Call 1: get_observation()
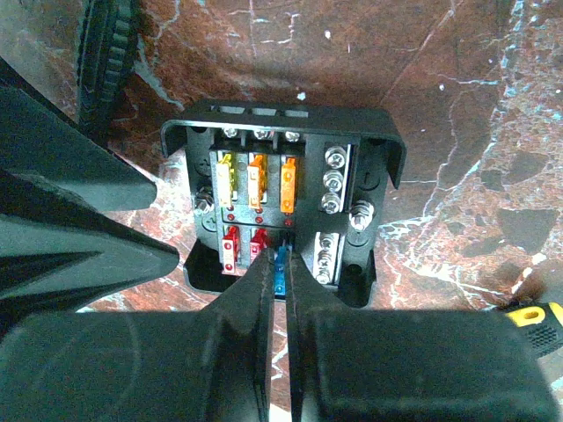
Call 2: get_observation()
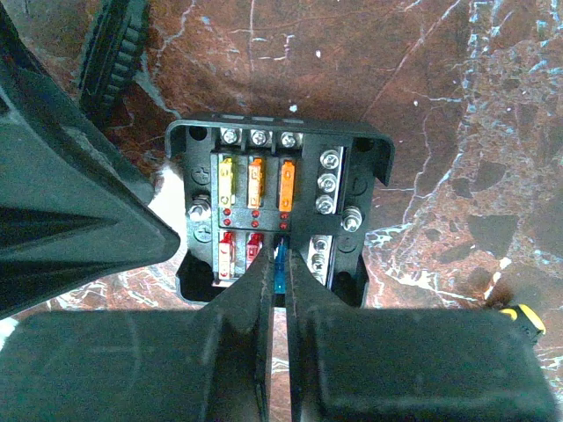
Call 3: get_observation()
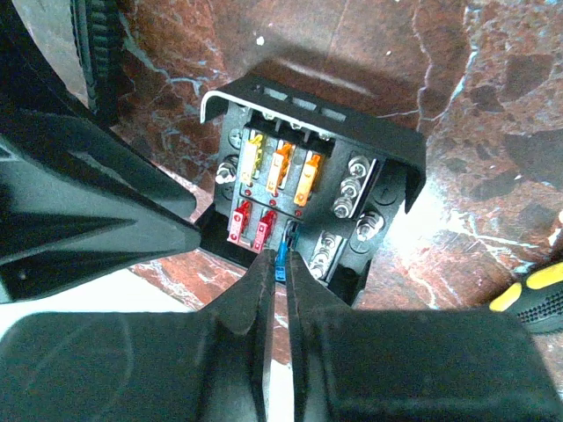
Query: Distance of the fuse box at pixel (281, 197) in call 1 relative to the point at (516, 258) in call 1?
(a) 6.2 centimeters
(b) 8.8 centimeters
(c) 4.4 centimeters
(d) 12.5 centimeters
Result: d
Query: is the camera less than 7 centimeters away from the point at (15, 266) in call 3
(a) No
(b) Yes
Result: a
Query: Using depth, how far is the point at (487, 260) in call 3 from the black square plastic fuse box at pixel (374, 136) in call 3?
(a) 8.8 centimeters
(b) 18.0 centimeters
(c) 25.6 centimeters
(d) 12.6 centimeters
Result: a
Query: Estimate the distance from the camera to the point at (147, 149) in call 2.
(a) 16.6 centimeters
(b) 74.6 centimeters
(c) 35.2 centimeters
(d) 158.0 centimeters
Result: a
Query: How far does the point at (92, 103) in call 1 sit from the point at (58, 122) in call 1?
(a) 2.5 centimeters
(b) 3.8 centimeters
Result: a
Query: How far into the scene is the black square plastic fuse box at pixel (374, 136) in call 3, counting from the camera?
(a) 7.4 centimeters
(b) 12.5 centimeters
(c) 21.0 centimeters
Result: b
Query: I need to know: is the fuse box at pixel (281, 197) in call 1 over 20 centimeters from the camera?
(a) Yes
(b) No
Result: b
